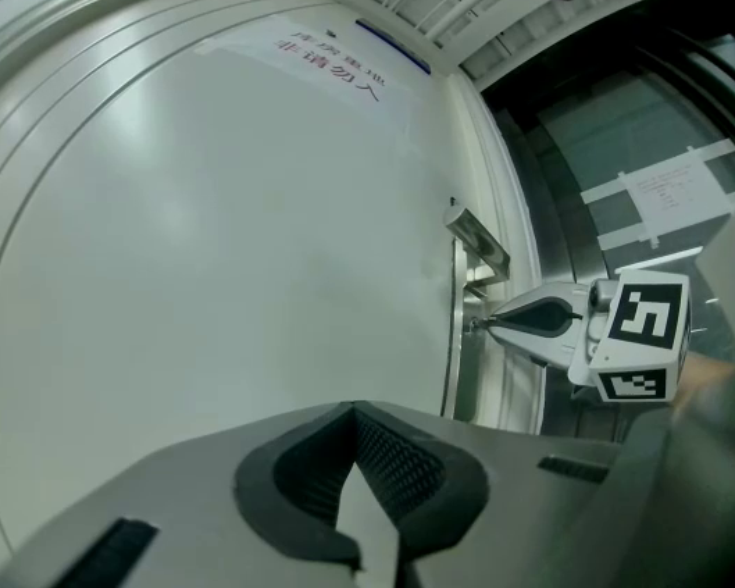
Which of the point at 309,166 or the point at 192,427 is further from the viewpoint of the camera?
the point at 309,166

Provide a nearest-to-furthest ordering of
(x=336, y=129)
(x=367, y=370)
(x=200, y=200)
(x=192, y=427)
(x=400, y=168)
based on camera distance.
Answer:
(x=192, y=427) < (x=200, y=200) < (x=367, y=370) < (x=336, y=129) < (x=400, y=168)

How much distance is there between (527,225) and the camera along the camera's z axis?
365 millimetres

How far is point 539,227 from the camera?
1.663 feet

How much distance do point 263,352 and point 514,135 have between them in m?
1.096

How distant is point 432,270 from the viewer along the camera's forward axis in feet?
0.793

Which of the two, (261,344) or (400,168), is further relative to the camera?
(400,168)

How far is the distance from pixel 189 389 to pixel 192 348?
26 mm

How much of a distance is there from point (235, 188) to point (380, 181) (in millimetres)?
151

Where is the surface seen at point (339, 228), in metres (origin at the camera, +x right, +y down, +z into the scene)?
(-0.024, -0.057, 0.178)

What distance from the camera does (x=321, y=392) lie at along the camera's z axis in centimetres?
14.2

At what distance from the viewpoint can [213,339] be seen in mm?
109

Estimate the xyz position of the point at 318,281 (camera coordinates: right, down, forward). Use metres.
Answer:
(-0.037, -0.010, 0.158)

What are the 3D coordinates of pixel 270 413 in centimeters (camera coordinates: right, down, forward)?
(-6.4, 8.0, 11.9)

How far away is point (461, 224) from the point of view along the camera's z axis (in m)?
0.176

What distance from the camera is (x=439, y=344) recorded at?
0.227 meters

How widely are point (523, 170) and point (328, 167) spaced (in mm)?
775

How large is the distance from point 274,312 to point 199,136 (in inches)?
6.27

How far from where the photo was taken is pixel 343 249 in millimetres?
177

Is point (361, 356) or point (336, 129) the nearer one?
point (361, 356)

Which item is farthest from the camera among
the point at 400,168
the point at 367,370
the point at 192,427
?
the point at 400,168

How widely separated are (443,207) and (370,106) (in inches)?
7.22

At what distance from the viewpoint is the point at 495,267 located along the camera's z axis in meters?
0.220
